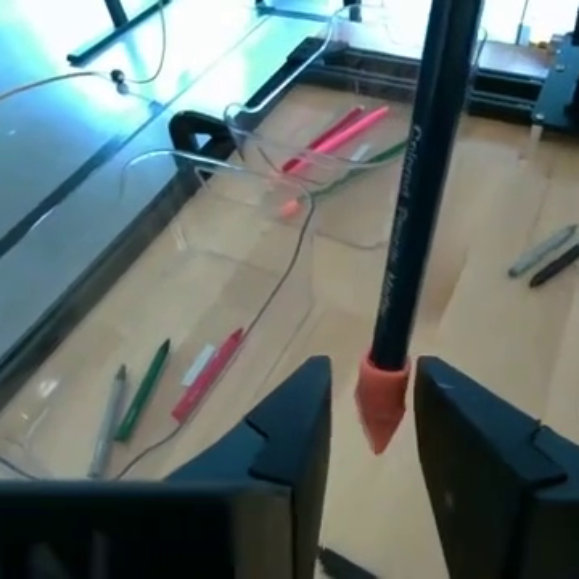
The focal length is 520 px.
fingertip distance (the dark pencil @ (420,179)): 4 cm
